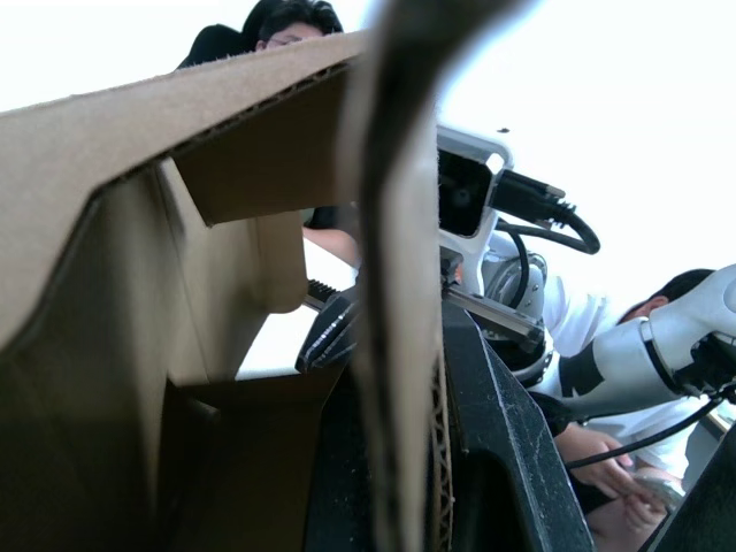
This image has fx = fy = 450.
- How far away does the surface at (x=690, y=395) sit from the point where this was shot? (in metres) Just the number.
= 0.301
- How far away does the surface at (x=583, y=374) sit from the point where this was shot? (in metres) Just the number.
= 0.356
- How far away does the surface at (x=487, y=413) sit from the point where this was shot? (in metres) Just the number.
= 0.062
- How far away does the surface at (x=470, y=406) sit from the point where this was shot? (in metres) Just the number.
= 0.063
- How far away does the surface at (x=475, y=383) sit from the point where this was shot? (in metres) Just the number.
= 0.066
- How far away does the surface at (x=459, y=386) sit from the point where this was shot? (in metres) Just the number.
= 0.065
